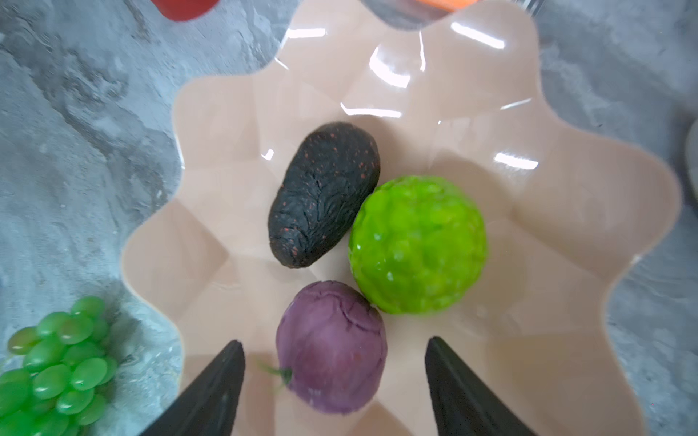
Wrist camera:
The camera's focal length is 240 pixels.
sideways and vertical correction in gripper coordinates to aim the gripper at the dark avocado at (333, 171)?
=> Right 0.2 cm, up 4.8 cm
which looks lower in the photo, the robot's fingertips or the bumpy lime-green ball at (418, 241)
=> The robot's fingertips
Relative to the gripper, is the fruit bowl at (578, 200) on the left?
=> No
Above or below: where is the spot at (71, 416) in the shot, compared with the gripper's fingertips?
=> Below
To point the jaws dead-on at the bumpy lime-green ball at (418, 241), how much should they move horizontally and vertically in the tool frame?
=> Right 3.7 cm, up 3.3 cm
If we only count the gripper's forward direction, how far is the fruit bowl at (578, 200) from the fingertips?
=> 4.1 cm
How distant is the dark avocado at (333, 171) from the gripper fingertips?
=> 7.9 cm
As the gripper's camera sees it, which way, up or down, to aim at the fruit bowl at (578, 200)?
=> Up
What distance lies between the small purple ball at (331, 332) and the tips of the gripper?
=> 1.5 cm
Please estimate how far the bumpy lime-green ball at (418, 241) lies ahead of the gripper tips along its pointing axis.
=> 2.3 cm
